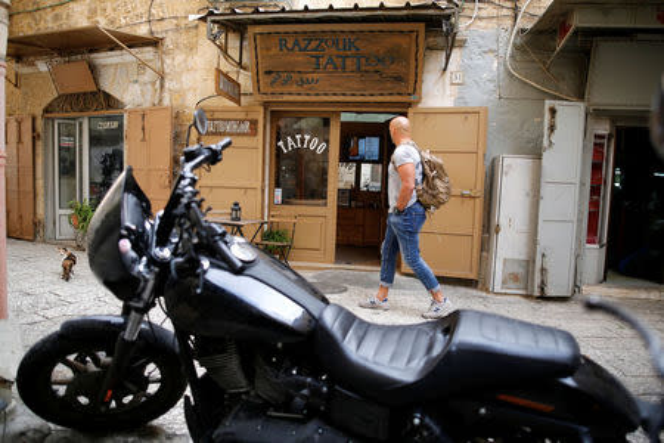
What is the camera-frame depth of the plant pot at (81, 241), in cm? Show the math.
Opposite edges: (80, 230), (80, 251)
True size across the line of sight ~ 34.4 cm
Apparent size = 251 - 230 = 21 px
Focal length ~ 450 px
Distance = focal length * true size / apparent size = 450 * 34.4 / 21 = 737.1 cm
